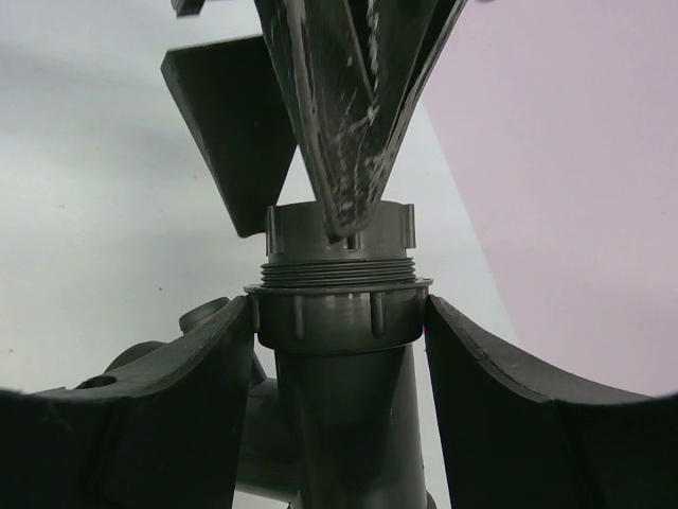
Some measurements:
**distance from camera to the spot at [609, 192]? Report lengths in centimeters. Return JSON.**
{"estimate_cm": 56.5}

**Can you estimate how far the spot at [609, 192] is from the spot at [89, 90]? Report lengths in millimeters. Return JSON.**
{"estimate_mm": 639}

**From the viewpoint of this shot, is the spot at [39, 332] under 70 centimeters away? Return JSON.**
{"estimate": true}

